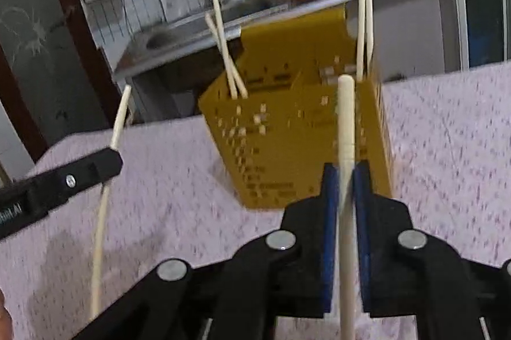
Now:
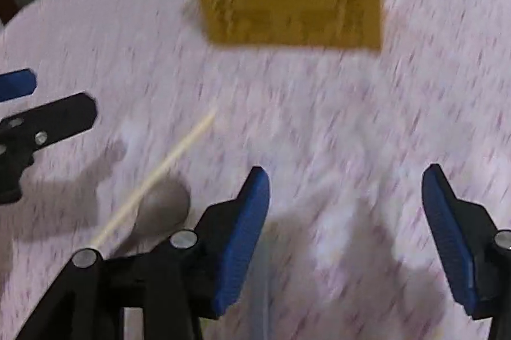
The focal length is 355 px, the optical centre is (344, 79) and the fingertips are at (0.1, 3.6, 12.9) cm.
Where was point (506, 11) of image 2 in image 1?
[500, 137]
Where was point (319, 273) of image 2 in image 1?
out of view
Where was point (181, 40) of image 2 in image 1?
[216, 201]
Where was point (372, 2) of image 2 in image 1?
[380, 169]
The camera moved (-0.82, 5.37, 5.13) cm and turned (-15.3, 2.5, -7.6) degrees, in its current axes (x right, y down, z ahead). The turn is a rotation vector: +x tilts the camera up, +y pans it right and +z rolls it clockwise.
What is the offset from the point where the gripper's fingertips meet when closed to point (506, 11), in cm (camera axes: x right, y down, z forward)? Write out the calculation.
Match in image 1: (500, 137)
Lens distortion: too large to triangulate
Depth by eye ≈ 31.3 cm
Right of the camera ≈ 15.6 cm
Down from the camera ≈ -6.5 cm
Offset = (right, down, depth) - fingertips = (15.6, -6.5, 31.3) - (0.1, 3.6, 12.9) = (15.5, -10.1, 18.4) cm
Would closing now pinch that exact spot? no
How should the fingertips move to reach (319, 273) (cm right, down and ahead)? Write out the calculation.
Match in image 1: out of view, so can't triangulate
Depth by eye ≈ 15.1 cm
Right of the camera ≈ -1.2 cm
Down from the camera ≈ 9.3 cm
Offset = (right, down, depth) - fingertips = (-1.2, 9.3, 15.1) - (0.1, 3.6, 12.9) = (-1.3, 5.7, 2.2) cm
Would closing now pinch that exact spot? no
